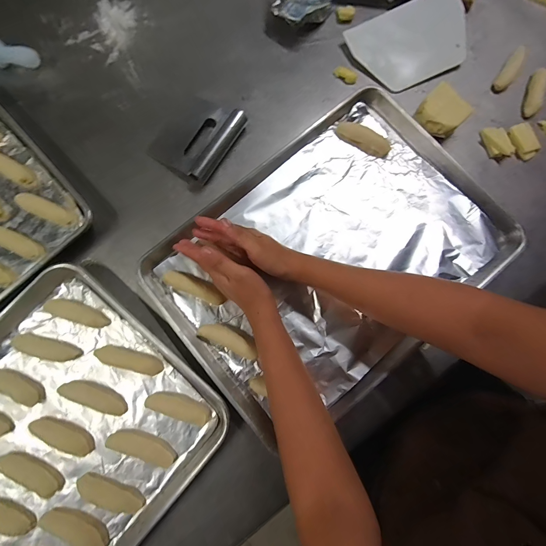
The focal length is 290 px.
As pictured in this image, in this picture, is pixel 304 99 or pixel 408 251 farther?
pixel 304 99

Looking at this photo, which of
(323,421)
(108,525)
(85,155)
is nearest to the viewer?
(323,421)

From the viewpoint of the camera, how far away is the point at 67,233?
0.423m

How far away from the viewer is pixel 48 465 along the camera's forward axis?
0.377m

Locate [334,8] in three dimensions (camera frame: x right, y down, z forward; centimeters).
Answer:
(10.3, -44.6, 49.0)

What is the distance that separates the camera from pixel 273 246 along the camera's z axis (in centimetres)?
35.3

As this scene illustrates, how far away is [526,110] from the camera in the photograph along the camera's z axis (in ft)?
1.523

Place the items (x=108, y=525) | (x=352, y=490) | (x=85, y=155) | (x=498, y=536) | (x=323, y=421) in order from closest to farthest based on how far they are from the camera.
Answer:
(x=498, y=536)
(x=352, y=490)
(x=323, y=421)
(x=108, y=525)
(x=85, y=155)

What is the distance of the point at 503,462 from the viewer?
0.222 meters

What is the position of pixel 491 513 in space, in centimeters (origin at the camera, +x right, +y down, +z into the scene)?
(14.9, 16.4, 19.9)

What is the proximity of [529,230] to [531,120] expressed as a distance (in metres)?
0.176

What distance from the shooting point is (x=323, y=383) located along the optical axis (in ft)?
1.283

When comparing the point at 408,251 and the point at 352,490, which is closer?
the point at 352,490

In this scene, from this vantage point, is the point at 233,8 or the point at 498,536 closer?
the point at 498,536

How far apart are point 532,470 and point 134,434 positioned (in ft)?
1.319

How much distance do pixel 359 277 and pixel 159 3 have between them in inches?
22.34

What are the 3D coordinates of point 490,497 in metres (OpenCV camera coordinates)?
(0.155, 0.160, 0.208)

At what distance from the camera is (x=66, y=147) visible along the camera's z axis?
1.471ft

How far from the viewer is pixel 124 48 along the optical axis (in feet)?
1.566

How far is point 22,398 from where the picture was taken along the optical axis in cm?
38.0

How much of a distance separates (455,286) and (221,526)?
41.5 centimetres

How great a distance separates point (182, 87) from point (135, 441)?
52.2 centimetres

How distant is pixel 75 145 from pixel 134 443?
44.0 cm
